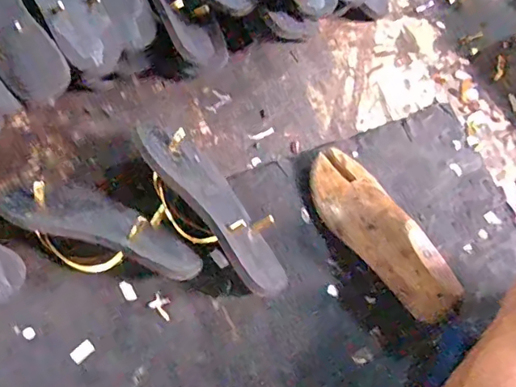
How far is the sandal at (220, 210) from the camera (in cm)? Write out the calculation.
Edges: (145, 124), (281, 291)
Physical size: about 26.0 cm
Apparent size = sqrt((281 - 145)^2 + (291 - 124)^2) = 215 px
Focal length: about 500 px
Distance from the camera = focal length * physical size / apparent size = 500 * 26.0 / 215 = 60.5 cm
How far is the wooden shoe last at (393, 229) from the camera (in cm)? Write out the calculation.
Edges: (313, 162), (453, 308)
Physical size: about 23.5 cm
Apparent size = sqrt((453 - 313)^2 + (308 - 162)^2) = 202 px
Distance from the camera = focal length * physical size / apparent size = 500 * 23.5 / 202 = 58.2 cm
